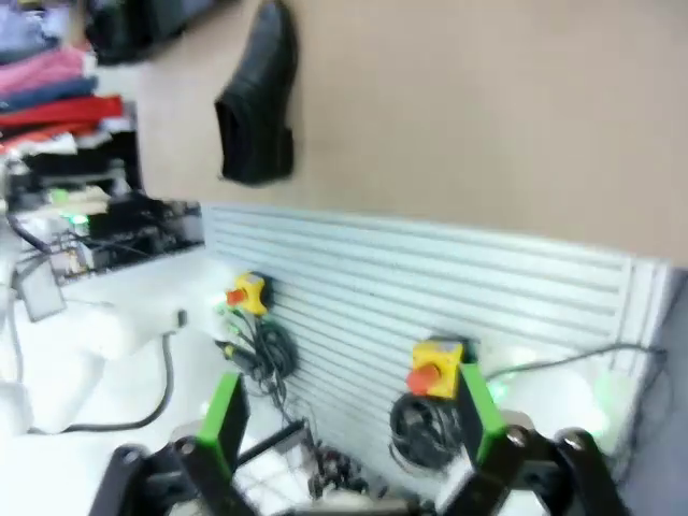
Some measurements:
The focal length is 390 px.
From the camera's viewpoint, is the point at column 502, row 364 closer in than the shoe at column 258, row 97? no
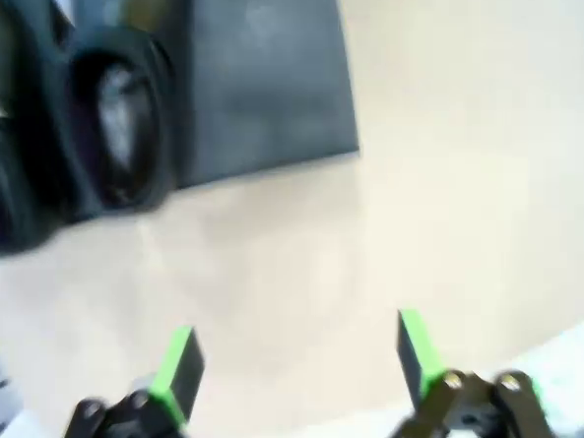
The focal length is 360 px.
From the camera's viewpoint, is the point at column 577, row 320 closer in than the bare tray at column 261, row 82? no
